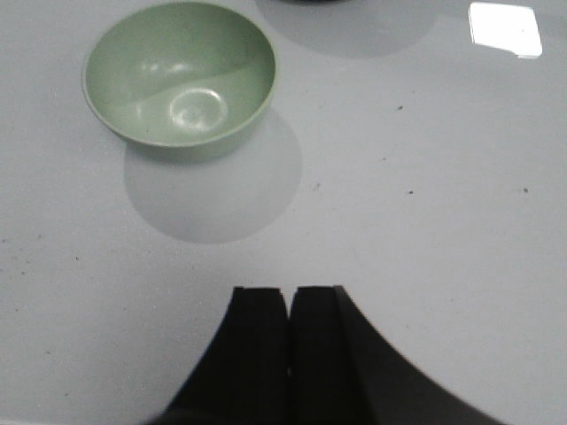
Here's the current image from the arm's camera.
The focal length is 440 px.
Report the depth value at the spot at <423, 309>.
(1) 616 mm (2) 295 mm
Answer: 2
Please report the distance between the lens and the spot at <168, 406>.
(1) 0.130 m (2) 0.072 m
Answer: 2
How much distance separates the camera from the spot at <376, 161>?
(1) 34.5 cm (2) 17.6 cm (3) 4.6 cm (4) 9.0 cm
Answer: 1
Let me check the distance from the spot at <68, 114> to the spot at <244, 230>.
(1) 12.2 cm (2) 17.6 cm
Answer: 2
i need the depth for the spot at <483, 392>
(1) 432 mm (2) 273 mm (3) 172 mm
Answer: 2
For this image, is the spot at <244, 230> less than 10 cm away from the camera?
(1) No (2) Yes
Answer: 1
